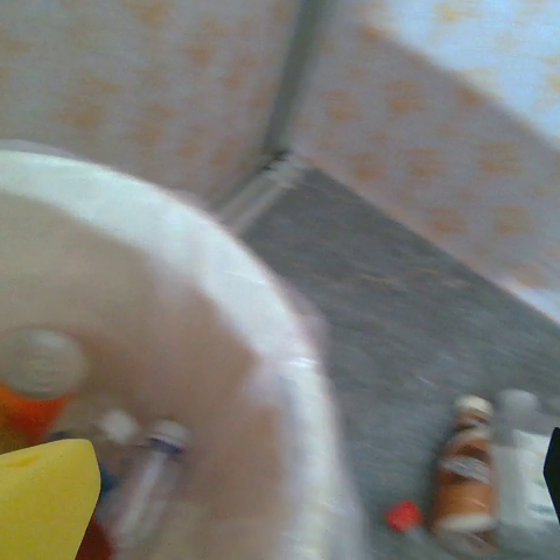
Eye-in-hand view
gripper tip distance to the brown-orange label bottle at [463, 524] = 40 cm
